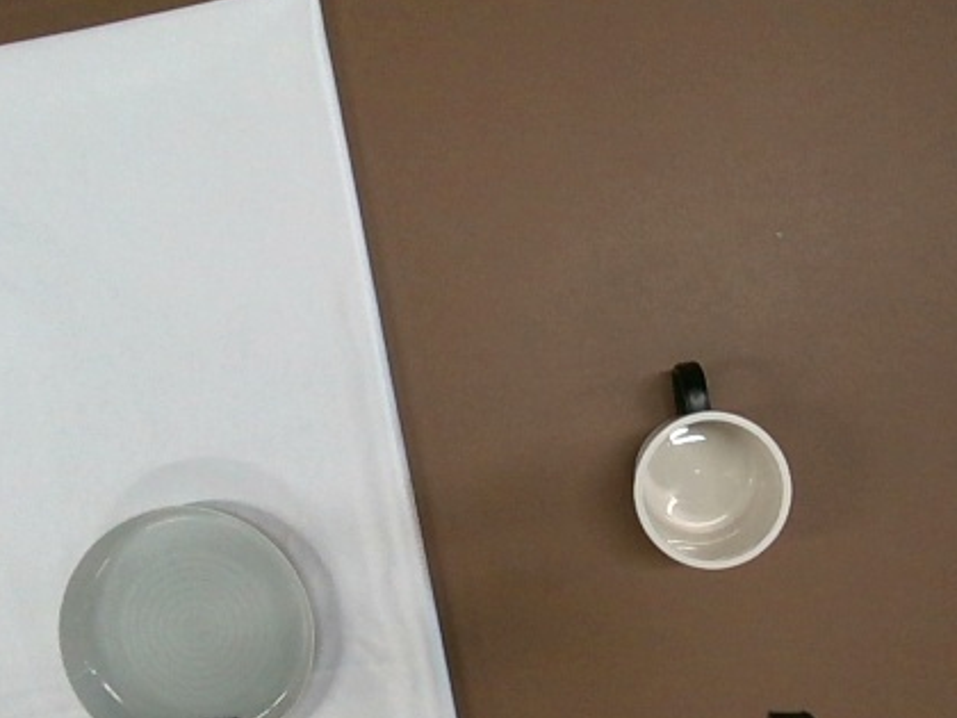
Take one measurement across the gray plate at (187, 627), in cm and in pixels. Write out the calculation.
Physical size ≈ 19.1 cm
Opposite edges: (60, 646), (312, 610)
Size in pixels = √((312 − 60)² + (646 − 610)²) = 255 px
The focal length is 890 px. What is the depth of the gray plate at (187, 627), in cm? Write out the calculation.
Depth = focal length × physical size / size in pixels = 890 × 19.1 / 255 = 66.7 cm
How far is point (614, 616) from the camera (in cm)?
62.2
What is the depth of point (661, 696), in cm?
62.3
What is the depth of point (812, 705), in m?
0.618
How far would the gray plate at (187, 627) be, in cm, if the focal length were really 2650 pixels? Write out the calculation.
Depth = focal length × physical size / size in pixels = 2650 × 19.1 / 255 = 198.5 cm
